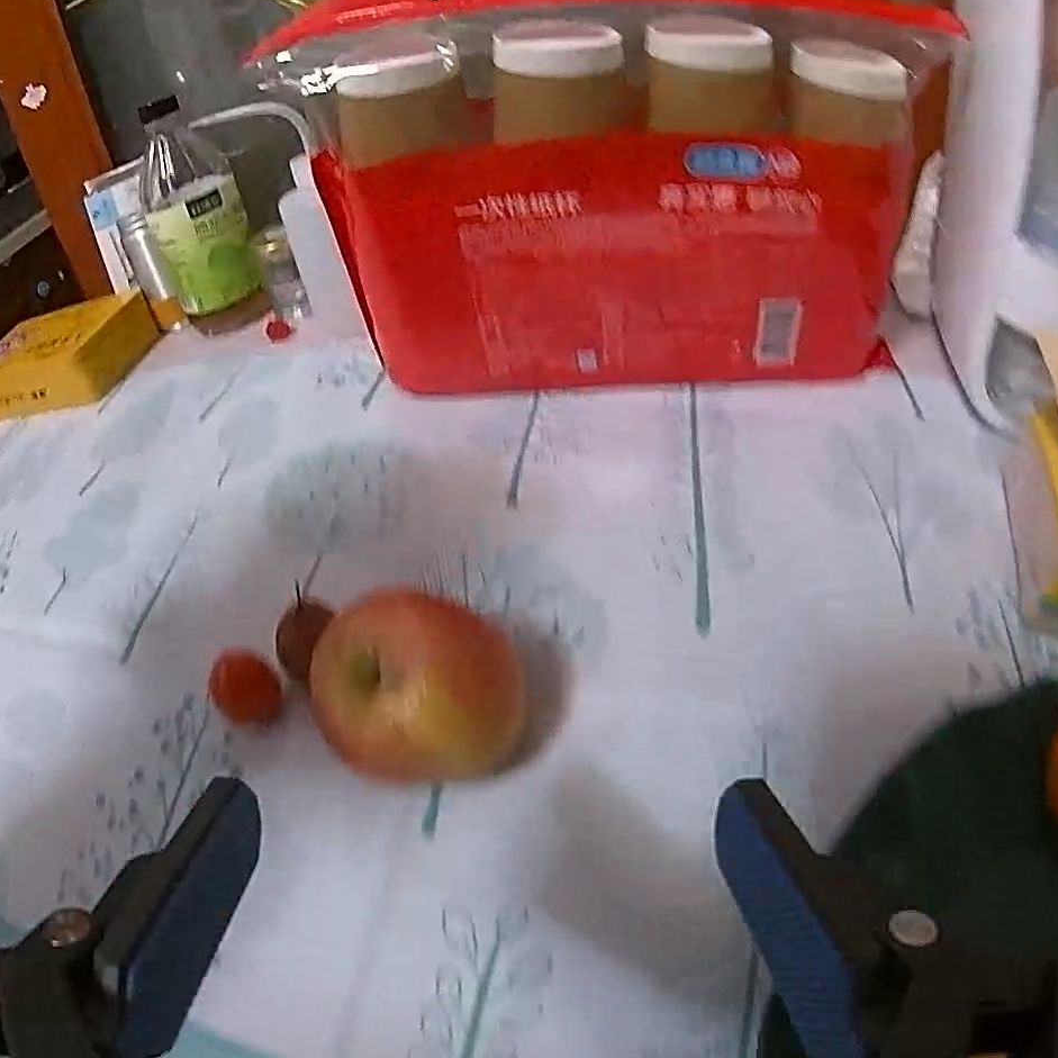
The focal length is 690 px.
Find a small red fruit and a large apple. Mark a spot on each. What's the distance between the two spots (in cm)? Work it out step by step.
Small red fruit: at (244, 686), depth ≈ 24.1 cm
Large apple: at (413, 680), depth ≈ 19.4 cm
Difference across the image ≈ 6.9 cm
Depth difference = 24.1 - 19.4 = 4.7 cm
Straight-line distance = √(difference across the image² + depth difference²) = √(6.9² + 4.7²) = 8.3 cm
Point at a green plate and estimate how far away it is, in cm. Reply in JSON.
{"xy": [956, 838], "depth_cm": 17.4}
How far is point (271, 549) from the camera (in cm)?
31.7
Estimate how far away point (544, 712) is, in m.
0.24
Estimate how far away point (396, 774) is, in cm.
20.8
